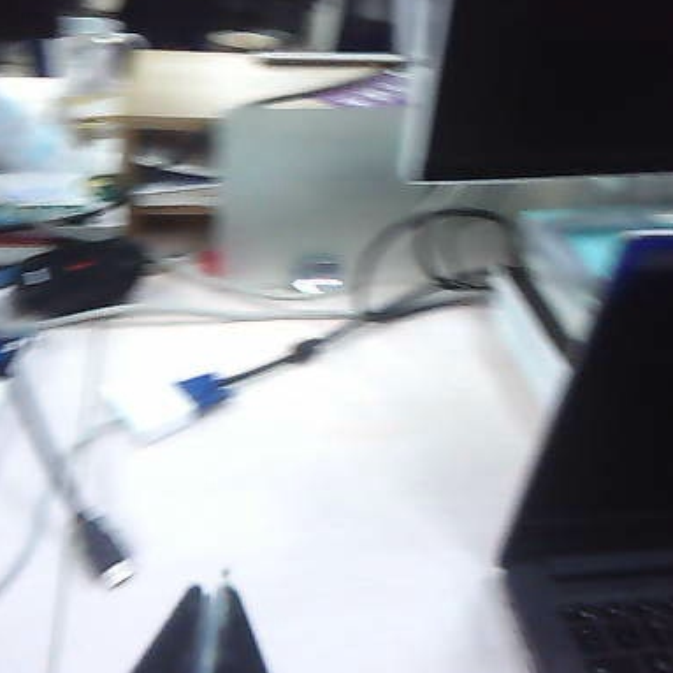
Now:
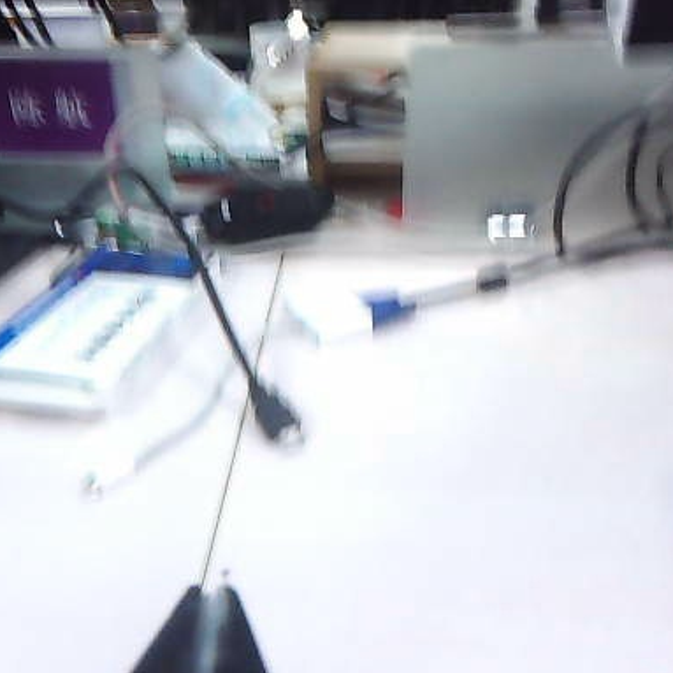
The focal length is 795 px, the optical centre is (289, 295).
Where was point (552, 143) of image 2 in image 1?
[356, 206]
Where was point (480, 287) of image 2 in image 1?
[294, 360]
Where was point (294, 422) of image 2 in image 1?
[123, 560]
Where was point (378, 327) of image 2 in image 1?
[199, 418]
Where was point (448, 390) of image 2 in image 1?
[267, 495]
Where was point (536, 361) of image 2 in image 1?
[345, 449]
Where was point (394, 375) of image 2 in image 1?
[216, 478]
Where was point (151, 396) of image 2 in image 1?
out of view
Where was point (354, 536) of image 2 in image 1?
out of view
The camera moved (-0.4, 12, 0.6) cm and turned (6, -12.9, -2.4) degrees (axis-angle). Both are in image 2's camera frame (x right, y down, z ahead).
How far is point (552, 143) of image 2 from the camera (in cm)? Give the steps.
Same point in image 1: (356, 206)
Lens distortion: small
Corrected for the turn = (356, 206) rotated by (-6, 12.9, 2.4) degrees = (544, 295)
Disparity in y = 295 − 143 = 152 px
Pixels from centre = 295 − 295 = 0 px
Depth = (focal length × move down − pixels from centre × move ahead) ÷ disparity = (795 × 12 − 0 × 0.6) ÷ 152 = (9540 − 0) ÷ 152 = 9540 ÷ 152 = 62.8 cm
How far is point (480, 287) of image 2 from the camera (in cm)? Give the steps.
Same point in image 1: (294, 360)
Lens distortion: small
Corrected for the turn = (294, 360) rotated by (-6, 12.9, 2.4) degrees = (473, 452)
Disparity in y = 452 − 287 = 165 px
Pixels from centre = 452 − 295 = 157 px
Depth = (focal length × move down − pixels from centre × move ahead) ÷ disparity = (795 × 12 − 157 × 0.6) ÷ 165 = (9540 − 94.2) ÷ 165 = 9445.8 ÷ 165 = 57.2 cm
